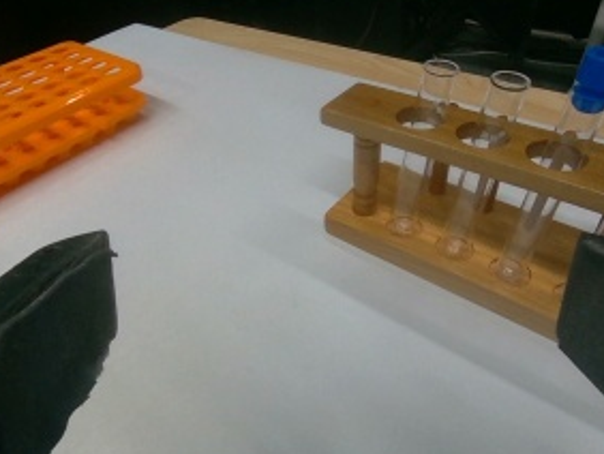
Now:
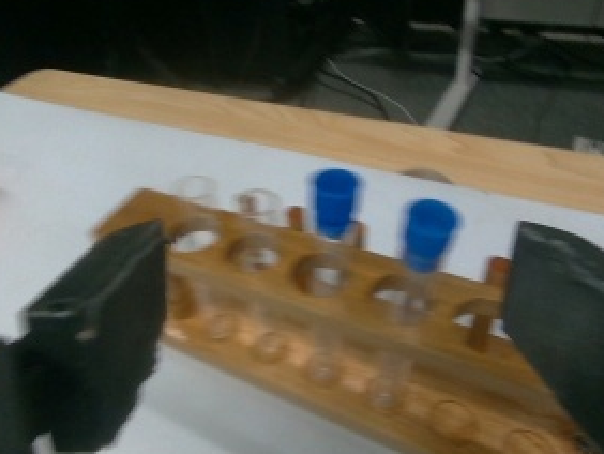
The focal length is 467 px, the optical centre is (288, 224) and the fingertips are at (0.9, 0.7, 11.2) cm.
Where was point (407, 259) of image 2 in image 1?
out of view
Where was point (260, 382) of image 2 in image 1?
[440, 278]
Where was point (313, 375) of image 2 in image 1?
[501, 274]
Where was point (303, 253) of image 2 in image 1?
[534, 140]
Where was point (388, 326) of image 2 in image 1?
out of view
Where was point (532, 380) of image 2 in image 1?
out of view
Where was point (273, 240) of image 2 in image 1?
[499, 128]
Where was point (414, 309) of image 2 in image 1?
out of view
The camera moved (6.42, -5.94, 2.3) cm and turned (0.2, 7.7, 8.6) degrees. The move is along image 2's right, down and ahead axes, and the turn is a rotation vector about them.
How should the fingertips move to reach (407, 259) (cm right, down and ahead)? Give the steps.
Same point in image 1: out of view, so can't triangulate
Estimated depth ~ 14.7 cm
Right of the camera = (x - centre x) * depth / focal length = (407 - 288) * 14.7 / 467 = 3.7 cm
Down from the camera = (y - centre y) * depth / focal length = (259 - 224) * 14.7 / 467 = 1.1 cm
From the fingertips = (right, down, depth) - fingertips = (3.7, 1.1, 14.7) - (0.9, 0.7, 11.2) = (2.8, 0.4, 3.5) cm
Is that point where the fingertips would close? no
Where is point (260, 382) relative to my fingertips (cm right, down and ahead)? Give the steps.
Same point in image 1: (440, 278)
Lens distortion: small
With the camera's turn undone = (440, 278) rotated by (-0.2, -7.7, -8.6) degrees = (380, 260)
Parallax in y = 260 - 382 = -122 px
Pixels from centre = 260 - 224 = 36 px
Depth = (focal length * move down - pixels from centre * move ahead) / parallax = (467 * (-5.94) - 36 * 2.3) / (-122) = (-2773.98 - 82.8) / (-122) = -2856.78 / (-122) = 23.4 cm
Right of the camera = (x - centre x) * depth / focal length = (260 - 288) * 23.4 / 467 = -1.4 cm
Down from the camera = (y - centre y) * depth / focal length = (382 - 224) * 23.4 / 467 = 7.9 cm
From the fingertips = (right, down, depth) - fingertips = (-1.4, 7.9, 23.4) - (0.9, 0.7, 11.2) = (-2.3, 7.2, 12.2) cm
Is that point where the fingertips would close? no
